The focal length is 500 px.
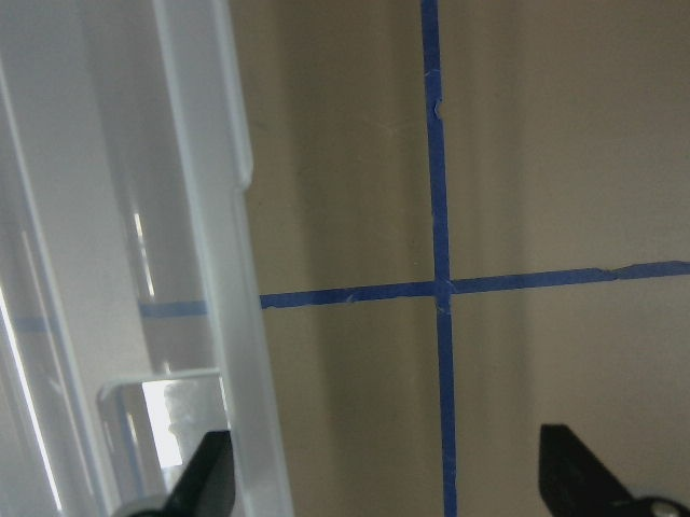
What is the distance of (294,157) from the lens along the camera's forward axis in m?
0.314

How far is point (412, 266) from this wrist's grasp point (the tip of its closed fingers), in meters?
0.181

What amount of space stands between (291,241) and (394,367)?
11.2 centimetres

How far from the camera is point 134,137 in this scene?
0.310 metres

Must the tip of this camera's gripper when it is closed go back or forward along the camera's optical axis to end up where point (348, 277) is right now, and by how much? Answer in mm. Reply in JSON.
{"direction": "forward", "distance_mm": 172}

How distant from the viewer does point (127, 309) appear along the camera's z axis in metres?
0.336

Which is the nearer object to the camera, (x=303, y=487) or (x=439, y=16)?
(x=439, y=16)

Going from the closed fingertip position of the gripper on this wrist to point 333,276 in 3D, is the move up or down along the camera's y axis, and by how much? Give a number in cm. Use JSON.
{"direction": "up", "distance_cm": 4.6}

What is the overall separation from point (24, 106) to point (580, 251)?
14.25 inches

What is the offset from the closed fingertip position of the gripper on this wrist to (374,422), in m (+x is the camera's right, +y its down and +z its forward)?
(0.008, 0.059, 0.197)

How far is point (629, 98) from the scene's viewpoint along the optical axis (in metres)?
0.306

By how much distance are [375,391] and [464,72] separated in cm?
21.7

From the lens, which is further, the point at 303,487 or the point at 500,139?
the point at 303,487

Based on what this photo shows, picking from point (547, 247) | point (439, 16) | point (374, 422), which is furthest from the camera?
point (374, 422)

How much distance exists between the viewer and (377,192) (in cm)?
31.9

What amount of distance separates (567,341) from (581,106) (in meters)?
0.155

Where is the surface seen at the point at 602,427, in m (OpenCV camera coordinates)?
(0.182, 0.121, 0.358)

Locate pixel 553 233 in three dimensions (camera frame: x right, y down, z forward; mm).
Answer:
(134, -16, 325)

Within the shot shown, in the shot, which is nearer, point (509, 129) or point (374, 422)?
point (509, 129)

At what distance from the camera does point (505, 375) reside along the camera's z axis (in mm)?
348

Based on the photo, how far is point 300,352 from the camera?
0.344 m

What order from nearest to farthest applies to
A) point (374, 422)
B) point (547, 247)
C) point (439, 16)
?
point (439, 16) → point (547, 247) → point (374, 422)

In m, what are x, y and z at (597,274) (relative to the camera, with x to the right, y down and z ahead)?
(0.166, 0.010, 0.331)

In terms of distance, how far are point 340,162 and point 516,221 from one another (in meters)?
0.120

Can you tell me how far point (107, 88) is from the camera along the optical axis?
0.304 meters

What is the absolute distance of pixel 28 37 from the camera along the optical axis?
296 millimetres

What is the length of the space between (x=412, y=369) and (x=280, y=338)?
0.093 metres
